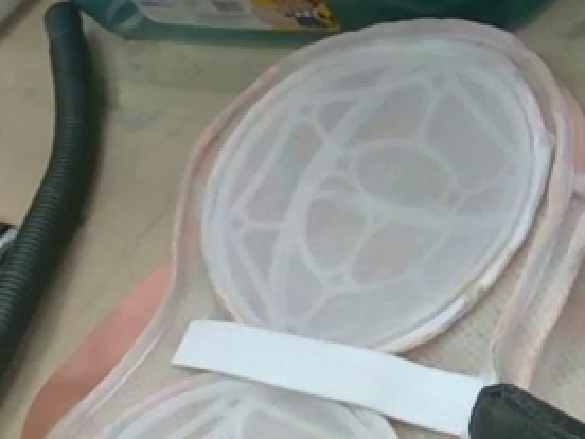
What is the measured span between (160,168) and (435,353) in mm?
203

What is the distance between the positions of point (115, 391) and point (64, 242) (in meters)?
0.11

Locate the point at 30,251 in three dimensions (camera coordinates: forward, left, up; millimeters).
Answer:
(462, 134, -16)

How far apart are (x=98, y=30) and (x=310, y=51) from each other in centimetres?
20.8

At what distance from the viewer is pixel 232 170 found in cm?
42.4

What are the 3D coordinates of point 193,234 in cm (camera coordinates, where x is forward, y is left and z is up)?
(42.3, 4.6, -0.7)

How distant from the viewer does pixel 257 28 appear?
481mm

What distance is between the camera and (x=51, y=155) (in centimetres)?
50.6

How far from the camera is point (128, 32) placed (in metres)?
0.56

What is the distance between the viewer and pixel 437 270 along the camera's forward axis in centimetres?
37.2

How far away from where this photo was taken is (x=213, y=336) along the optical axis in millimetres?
394

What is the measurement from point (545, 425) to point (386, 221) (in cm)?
28.3

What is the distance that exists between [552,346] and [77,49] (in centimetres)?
33.9

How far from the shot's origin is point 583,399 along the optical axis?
1.058ft

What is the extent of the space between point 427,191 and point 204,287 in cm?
10.7

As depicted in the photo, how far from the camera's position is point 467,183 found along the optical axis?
38.7 cm

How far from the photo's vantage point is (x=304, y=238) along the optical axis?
0.41 m

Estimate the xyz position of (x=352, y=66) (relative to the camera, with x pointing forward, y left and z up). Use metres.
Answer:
(0.425, -0.026, 0.067)
